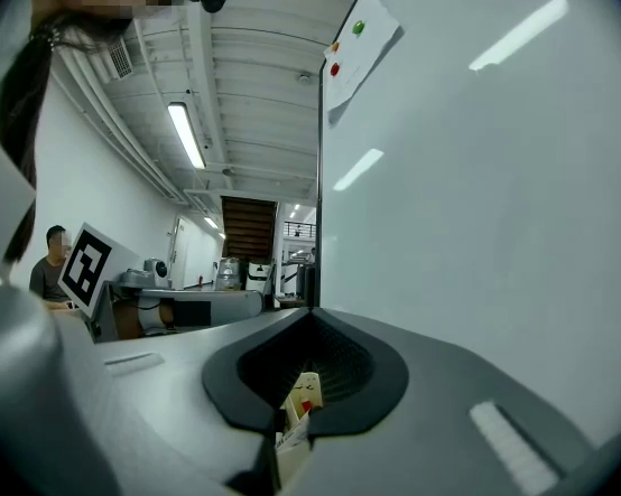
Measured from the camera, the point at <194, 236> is 403.0 centimetres away.
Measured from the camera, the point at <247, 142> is 193.0 centimetres away.
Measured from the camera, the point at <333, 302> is 20.8 centimetres away.
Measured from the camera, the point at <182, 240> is 369.5 centimetres away.
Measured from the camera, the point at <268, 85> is 113.3 centimetres away.
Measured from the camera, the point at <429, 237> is 8.7 centimetres away.
